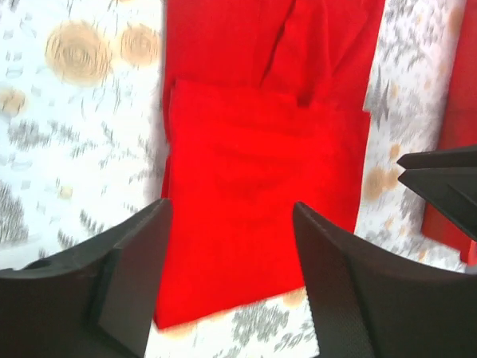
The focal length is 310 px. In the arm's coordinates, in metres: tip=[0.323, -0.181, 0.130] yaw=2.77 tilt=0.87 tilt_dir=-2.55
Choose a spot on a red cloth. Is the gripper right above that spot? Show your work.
Red cloth: pixel (269, 57)
Going straight down, the gripper lands at: (147, 167)
Offset right in the image: about 0.107 m
Offset up in the image: about 0.090 m
Image right, in the arm's axes = (cos(yaw), sin(yaw)) = (cos(2.77), sin(2.77)) = (-0.932, 0.363)
Image up, in the arm's axes = (-sin(yaw), cos(yaw)) = (-0.363, -0.932)
Move = offset right * image right + offset up * image up = 0.107 * (-0.932, 0.363) + 0.090 * (-0.363, -0.932) = (-0.132, -0.045) m
Goal = tip + move = (0.323, -0.181) + (-0.132, -0.045) = (0.191, -0.226) m
Distance to move = sqrt((-0.132)^2 + (-0.045)^2) = 0.139 m
Lined up (within 0.02 m)? 0.139 >= 0.02, so no
